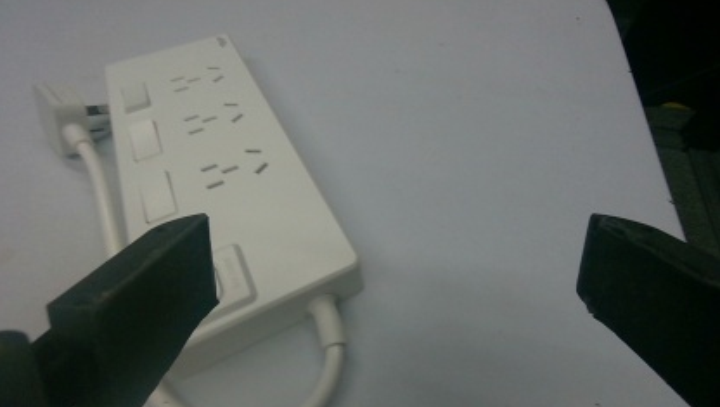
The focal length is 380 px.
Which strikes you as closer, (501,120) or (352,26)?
(501,120)

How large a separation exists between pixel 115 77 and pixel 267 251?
0.18 meters

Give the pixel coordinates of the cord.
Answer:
[331,359]

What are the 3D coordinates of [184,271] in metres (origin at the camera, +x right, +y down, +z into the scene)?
(-0.036, 0.014, 0.077)

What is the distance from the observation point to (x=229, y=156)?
0.19m

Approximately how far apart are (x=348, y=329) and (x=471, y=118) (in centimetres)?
16.0

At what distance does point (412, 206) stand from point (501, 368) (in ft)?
0.29

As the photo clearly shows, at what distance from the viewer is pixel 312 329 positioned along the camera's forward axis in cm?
16.3

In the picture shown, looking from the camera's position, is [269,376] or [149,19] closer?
[269,376]

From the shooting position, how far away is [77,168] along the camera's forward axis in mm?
226

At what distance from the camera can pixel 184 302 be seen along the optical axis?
0.252 feet

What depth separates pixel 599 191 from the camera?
0.21 meters

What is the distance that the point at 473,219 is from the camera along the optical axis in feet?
0.65

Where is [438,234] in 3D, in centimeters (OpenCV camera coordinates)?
(4.0, 1.6, 19.2)

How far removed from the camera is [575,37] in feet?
1.02

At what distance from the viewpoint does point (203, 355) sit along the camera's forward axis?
0.15 meters

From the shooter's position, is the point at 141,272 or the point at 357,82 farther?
the point at 357,82
